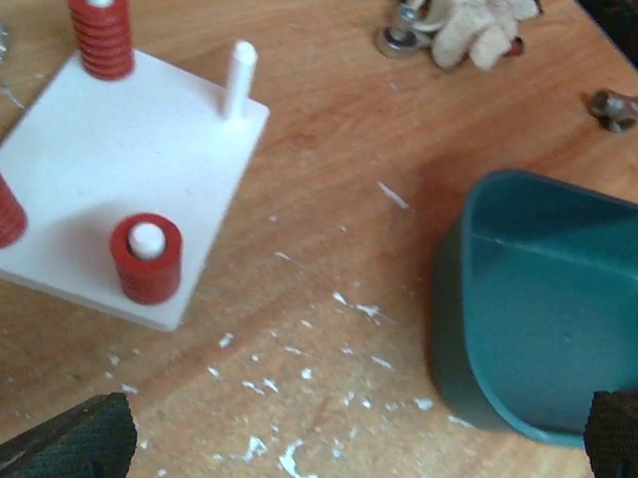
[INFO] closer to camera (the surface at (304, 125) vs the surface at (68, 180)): The surface at (68, 180)
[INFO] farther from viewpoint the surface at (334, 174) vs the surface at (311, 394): The surface at (334, 174)
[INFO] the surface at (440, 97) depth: 16 inches
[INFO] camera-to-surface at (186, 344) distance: 10 inches
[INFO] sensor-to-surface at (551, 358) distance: 12 inches
